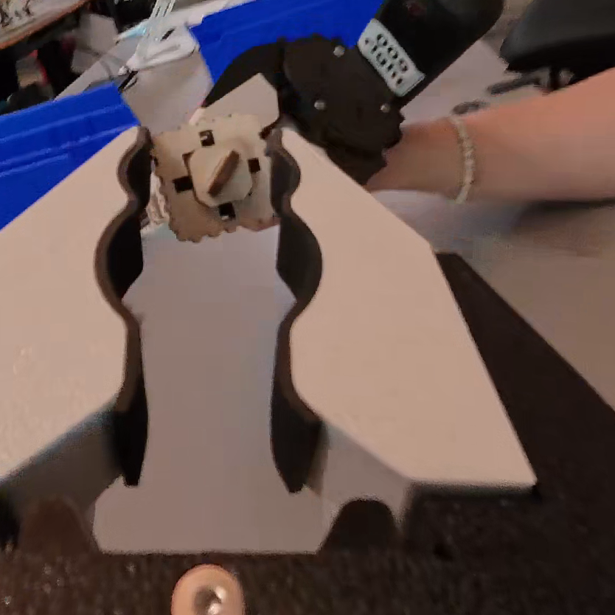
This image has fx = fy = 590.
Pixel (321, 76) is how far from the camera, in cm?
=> 29.9 centimeters
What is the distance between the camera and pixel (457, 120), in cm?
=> 40.3 centimeters
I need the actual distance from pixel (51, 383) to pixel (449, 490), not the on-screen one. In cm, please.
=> 4.7 centimeters
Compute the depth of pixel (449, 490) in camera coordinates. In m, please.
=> 0.071 meters
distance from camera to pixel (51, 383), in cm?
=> 7.3 centimeters
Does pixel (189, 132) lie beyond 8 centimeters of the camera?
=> Yep
